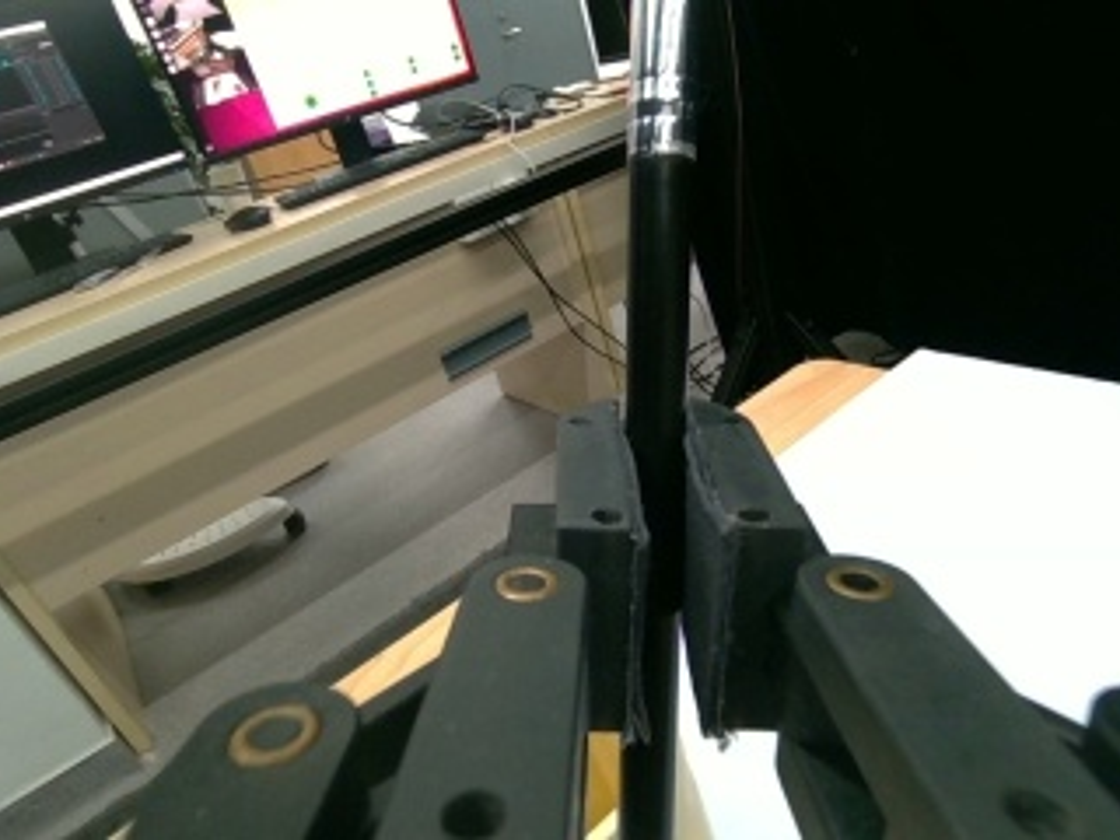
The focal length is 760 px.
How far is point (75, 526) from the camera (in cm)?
121.5
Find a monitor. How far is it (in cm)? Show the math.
Position in the image: (285, 68)
Edges: (173, 82), (470, 82)
Size in the image = 470 − 173 = 297 px
Actual size ≈ 59.7 cm
Distance = focal length × actual size ÷ size in the image = 760 × 59.7 ÷ 297 = 152.8 cm
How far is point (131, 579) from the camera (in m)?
1.74
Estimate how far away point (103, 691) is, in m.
1.29
